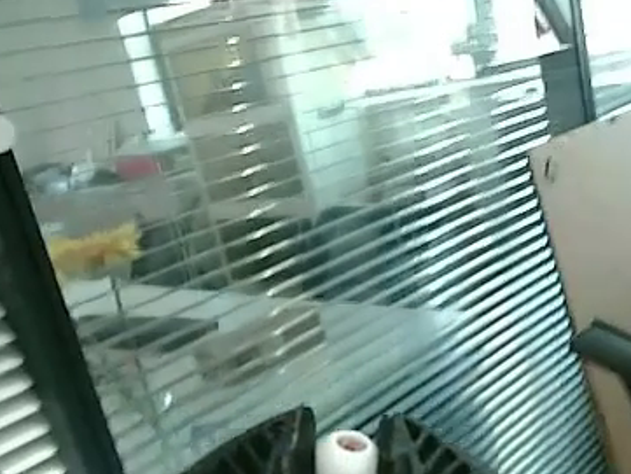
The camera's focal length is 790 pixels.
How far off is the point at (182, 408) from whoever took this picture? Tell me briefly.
Approximately 31.1 in.
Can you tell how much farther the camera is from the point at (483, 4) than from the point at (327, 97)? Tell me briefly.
Around 6.8 in, I think.
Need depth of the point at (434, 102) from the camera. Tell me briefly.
Depth: 40.5 in.
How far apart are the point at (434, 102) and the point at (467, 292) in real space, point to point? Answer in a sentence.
The distance is about 10.3 in.
